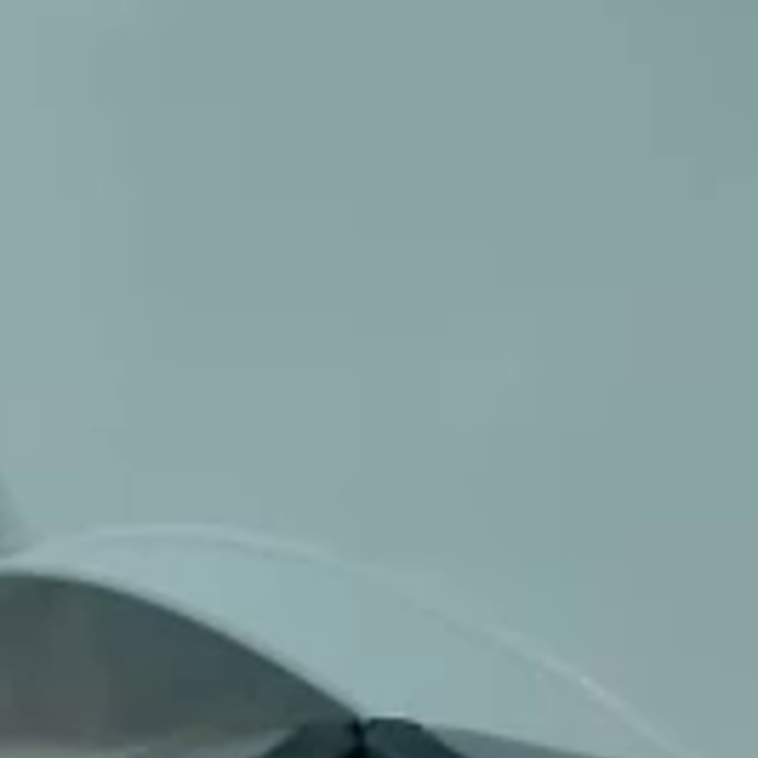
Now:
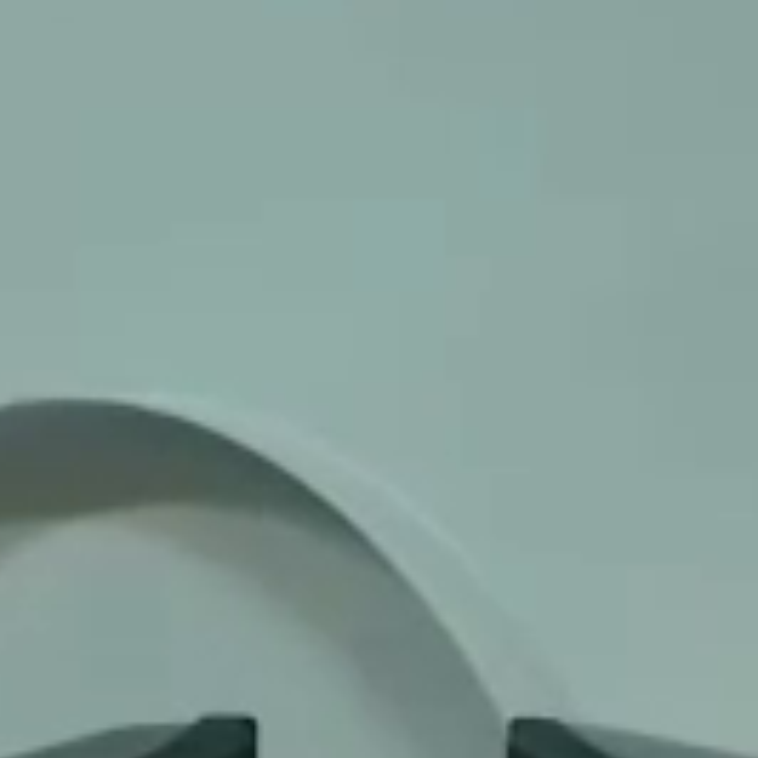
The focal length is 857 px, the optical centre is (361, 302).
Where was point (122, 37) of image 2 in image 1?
[240, 89]
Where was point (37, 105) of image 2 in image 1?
[160, 177]
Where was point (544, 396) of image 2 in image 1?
out of view
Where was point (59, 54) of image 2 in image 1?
[177, 119]
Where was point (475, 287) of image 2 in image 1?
[682, 315]
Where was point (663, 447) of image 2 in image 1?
out of view
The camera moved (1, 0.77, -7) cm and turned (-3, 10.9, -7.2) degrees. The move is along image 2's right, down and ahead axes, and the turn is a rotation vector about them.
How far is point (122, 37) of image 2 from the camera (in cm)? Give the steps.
Same point in image 1: (240, 89)
Lens distortion: too large to triangulate
Depth: about 58.1 cm
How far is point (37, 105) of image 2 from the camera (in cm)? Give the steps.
Same point in image 1: (160, 177)
Lens distortion: too large to triangulate
Depth: about 60.5 cm
